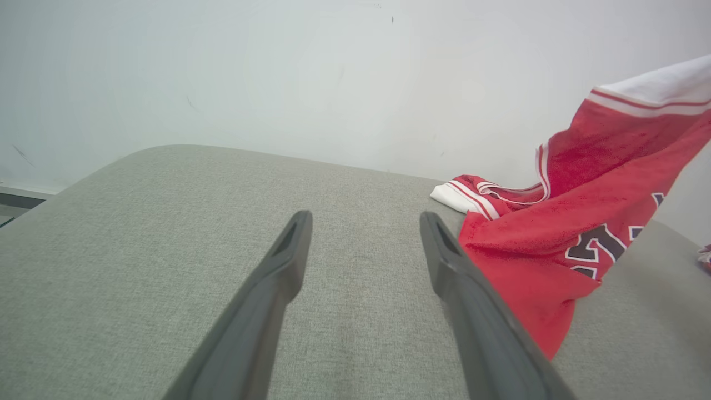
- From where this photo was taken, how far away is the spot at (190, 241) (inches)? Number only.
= 9.8
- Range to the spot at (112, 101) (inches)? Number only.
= 22.7
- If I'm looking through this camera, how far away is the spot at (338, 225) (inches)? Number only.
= 11.7
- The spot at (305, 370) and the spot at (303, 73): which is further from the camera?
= spot at (303, 73)
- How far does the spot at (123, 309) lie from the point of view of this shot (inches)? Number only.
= 7.4
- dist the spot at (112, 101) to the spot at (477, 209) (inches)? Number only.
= 30.6
